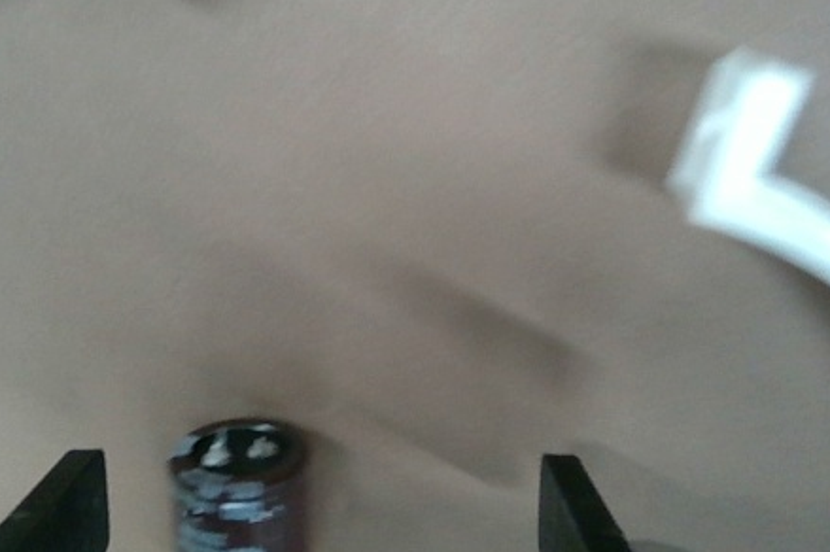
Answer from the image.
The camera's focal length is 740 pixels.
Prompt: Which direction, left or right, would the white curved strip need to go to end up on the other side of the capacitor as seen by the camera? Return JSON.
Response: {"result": "left"}

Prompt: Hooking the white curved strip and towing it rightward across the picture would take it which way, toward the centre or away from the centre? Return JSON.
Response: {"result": "away from the centre"}

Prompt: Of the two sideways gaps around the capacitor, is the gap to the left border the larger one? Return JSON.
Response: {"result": "no"}

